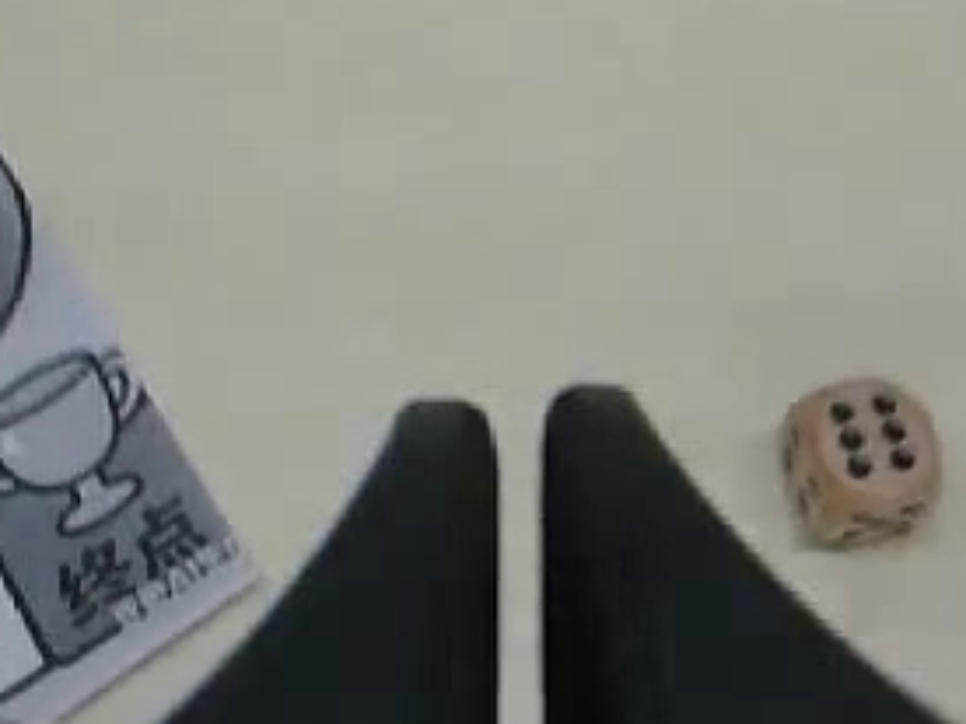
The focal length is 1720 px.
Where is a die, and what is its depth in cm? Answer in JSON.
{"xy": [859, 449], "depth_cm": 39.1}
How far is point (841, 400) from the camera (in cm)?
39.7
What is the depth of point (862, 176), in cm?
45.2
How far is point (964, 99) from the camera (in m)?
0.463
